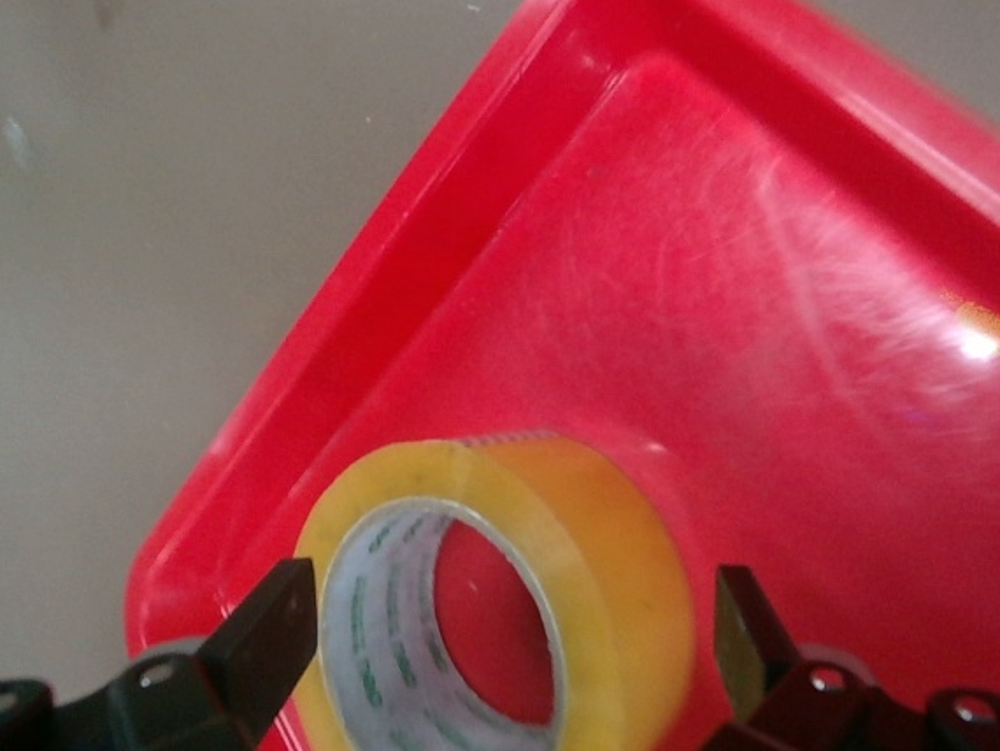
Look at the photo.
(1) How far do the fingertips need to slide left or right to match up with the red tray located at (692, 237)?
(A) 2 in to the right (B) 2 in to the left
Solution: A
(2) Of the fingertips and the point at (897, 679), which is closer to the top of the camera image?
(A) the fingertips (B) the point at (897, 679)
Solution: A
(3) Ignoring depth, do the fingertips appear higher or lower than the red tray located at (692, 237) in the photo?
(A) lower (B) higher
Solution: A
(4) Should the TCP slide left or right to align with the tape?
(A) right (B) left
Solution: A
